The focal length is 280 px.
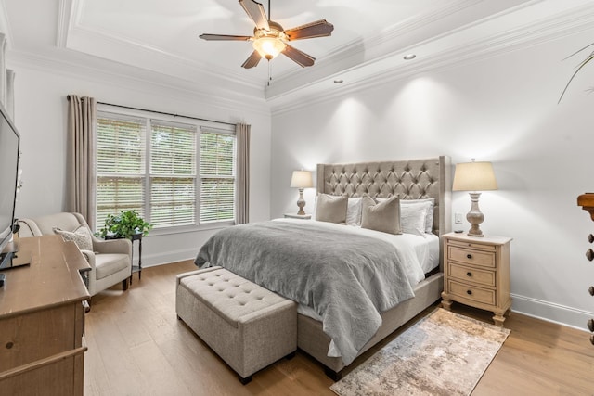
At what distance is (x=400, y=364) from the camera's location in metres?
2.05

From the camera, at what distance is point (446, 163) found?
10.8ft

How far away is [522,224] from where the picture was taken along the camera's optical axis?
2865 millimetres

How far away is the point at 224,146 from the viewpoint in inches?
209

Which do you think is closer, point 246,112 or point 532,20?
point 532,20

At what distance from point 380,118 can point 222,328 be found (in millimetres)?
3408

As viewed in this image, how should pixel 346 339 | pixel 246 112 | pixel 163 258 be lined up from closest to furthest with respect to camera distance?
pixel 346 339
pixel 163 258
pixel 246 112

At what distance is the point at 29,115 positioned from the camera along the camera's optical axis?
3.45 m

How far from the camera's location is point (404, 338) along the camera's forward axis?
2391 millimetres

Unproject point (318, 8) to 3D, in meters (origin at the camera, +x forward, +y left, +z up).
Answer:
(2.97, -0.23, 2.00)

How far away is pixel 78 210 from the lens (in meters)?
3.67

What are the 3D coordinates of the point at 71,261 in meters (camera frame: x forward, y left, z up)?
(1.33, 1.07, -0.30)

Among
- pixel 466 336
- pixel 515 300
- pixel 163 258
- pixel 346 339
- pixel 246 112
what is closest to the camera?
pixel 346 339

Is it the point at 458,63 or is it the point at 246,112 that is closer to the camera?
the point at 458,63

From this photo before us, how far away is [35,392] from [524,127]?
393 cm

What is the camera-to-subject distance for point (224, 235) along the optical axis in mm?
3104

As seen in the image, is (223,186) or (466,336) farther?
(223,186)

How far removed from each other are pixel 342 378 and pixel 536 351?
163 cm

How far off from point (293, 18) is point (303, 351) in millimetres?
3308

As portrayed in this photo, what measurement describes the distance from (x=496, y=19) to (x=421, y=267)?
2.48 meters

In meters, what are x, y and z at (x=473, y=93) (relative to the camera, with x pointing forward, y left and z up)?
(3.18, -2.00, 1.19)

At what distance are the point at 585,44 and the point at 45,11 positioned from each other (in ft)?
16.5

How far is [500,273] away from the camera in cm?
260
